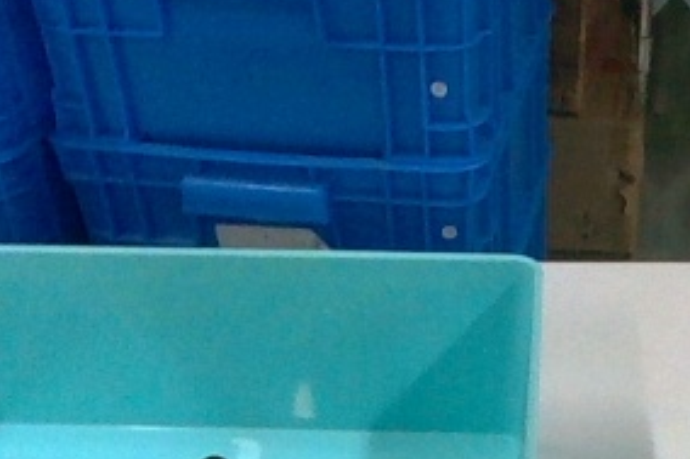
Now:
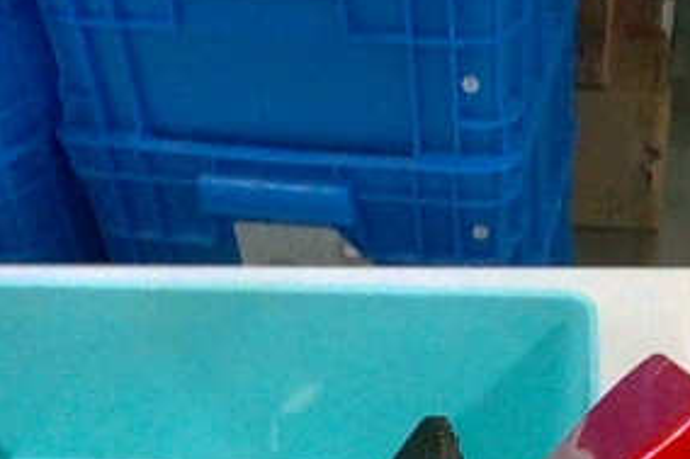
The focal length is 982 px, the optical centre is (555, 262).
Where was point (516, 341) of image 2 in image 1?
[468, 305]
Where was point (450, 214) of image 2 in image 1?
[420, 214]
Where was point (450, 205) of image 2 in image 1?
[420, 205]
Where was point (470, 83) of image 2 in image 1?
[438, 88]
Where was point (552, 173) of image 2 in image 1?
[524, 188]
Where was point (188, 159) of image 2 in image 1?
[172, 162]
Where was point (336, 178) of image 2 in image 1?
[312, 179]
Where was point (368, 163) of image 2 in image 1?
[342, 165]
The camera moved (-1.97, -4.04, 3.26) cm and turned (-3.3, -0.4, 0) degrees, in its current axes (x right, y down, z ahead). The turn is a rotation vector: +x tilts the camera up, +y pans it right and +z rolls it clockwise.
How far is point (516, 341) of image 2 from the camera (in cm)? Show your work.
In image 1: (468, 305)
Lens distortion: small
Corrected for the turn = (468, 305) rotated by (3.3, 0.4, 0) degrees = (475, 248)
Parallax in y = 248 - 341 = -93 px
Pixels from centre = 248 - 262 = -14 px
Depth = (focal length × move down - pixels from centre × move ahead) / parallax = (982 × (-4.04) - (-14) × 3.26) / (-93) = (-3967.28 - (-45.64)) / (-93) = -3921.64 / (-93) = 42.2 cm
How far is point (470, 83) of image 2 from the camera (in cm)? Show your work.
In image 1: (438, 88)
Lens distortion: small
Corrected for the turn = (438, 88) rotated by (3.3, 0.4, 0) degrees = (444, 29)
Parallax in y = 29 - 83 = -54 px
Pixels from centre = 29 - 262 = -233 px
Depth = (focal length × move down - pixels from centre × move ahead) / parallax = (982 × (-4.04) - (-233) × 3.26) / (-54) = (-3967.28 - (-759.58)) / (-54) = -3207.7 / (-54) = 59.4 cm
